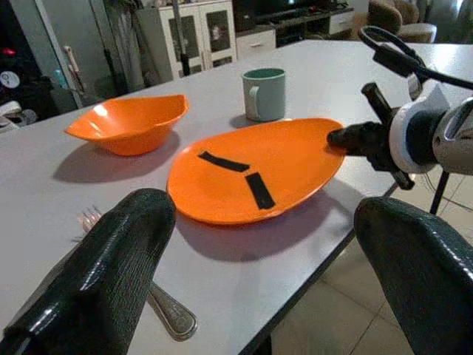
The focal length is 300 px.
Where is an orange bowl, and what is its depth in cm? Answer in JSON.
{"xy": [127, 126], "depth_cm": 54.1}
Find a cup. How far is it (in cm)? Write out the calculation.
Position in the image: (263, 84)
Endpoints: (244, 94), (284, 94)
Apparent span = 284 - 244 = 40 px
Real span ≈ 7.1 cm
Depth = focal length * real span / apparent span = 300 * 7.1 / 40 = 53.2 cm
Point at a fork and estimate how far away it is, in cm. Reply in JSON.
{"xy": [179, 321], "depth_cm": 22.4}
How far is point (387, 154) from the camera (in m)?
0.280
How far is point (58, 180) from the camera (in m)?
0.433
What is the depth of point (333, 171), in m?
0.308
